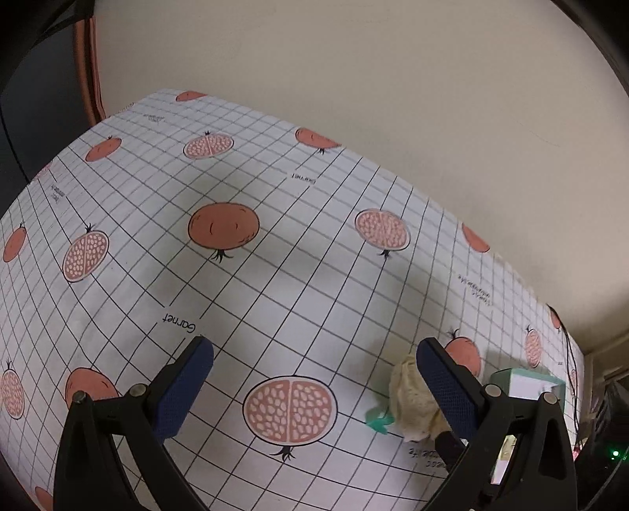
Input: Please give distance of the gridded pomegranate-print cloth at [298, 251] from the cream wall at [354, 79]. Use m. A rough figure will do.
Output: About 0.29 metres.
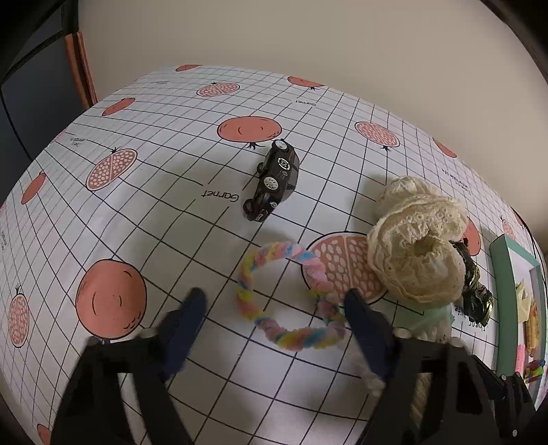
Input: Please give distance of pixel [128, 183] from pixel [256, 303]. Use m. A rough figure will do.
Output: About 0.16 metres.
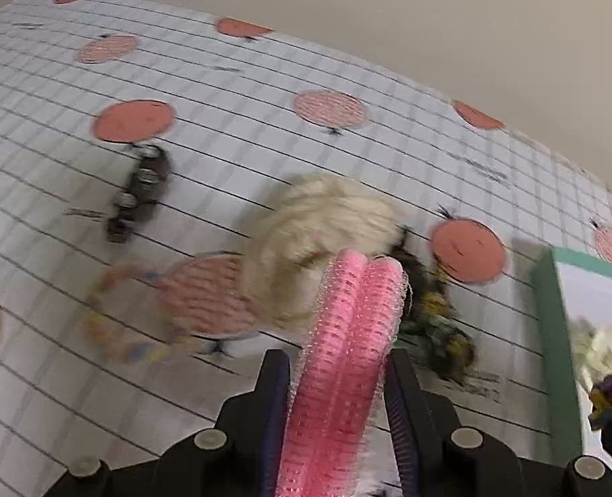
Input: Please give distance of the pink hair-roller clip at [341, 386] from pixel [246, 68]. Use m. A rough figure will do.
Output: About 0.36 metres.
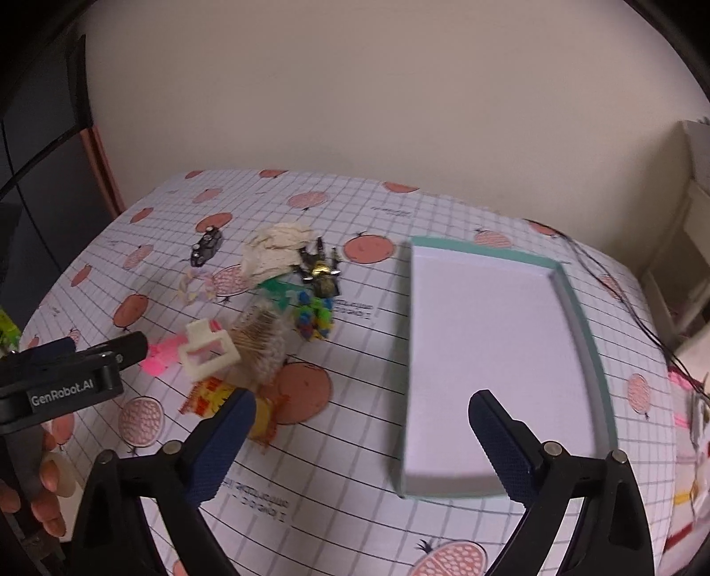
Input: Please give distance of the teal-rimmed shallow box at [590, 350] from pixel [236, 181]. Use m. A rough figure will do.
Output: About 0.72 metres.
